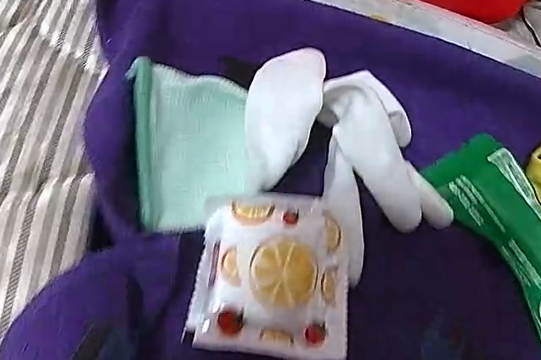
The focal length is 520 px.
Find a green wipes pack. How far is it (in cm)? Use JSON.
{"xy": [526, 237], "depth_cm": 24.8}
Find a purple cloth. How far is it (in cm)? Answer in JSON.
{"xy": [454, 288], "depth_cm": 23.9}
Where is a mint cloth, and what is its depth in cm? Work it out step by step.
Position in the image: (183, 152)
Edge pixels: (188, 74), (198, 227)
Apparent span = sqrt((198 - 188)**2 + (227 - 74)**2) = 153 px
Physical span ~ 6.3 cm
Depth = focal length * physical span / apparent span = 520 * 6.3 / 153 = 21.4 cm
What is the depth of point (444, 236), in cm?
25.1
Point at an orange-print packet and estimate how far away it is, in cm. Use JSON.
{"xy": [276, 279], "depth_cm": 19.8}
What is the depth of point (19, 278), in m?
0.188
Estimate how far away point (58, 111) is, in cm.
22.9
